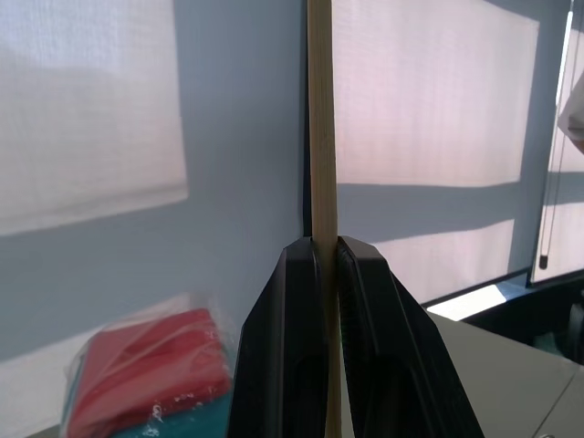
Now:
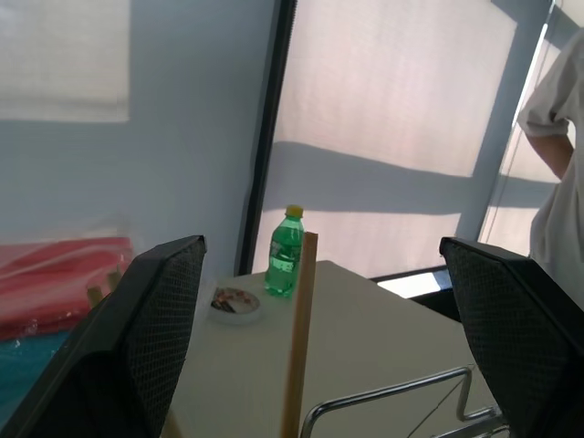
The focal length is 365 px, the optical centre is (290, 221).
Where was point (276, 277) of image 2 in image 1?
hidden
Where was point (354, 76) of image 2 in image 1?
[383, 111]
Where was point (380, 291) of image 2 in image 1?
[444, 322]
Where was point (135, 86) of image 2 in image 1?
[191, 166]
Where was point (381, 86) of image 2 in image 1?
[411, 114]
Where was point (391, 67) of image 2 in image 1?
[417, 95]
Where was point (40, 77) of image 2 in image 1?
[116, 177]
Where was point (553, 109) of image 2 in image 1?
out of view
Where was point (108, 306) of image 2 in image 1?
on the gripper
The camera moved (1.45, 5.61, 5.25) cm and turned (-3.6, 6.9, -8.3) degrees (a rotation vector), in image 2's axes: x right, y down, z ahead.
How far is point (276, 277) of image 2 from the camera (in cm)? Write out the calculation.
In image 1: hidden, so can't triangulate
Depth by eye ≈ 64.2 cm
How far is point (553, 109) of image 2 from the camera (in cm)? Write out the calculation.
In image 1: out of view, so can't triangulate
Depth by eye ≈ 85.1 cm
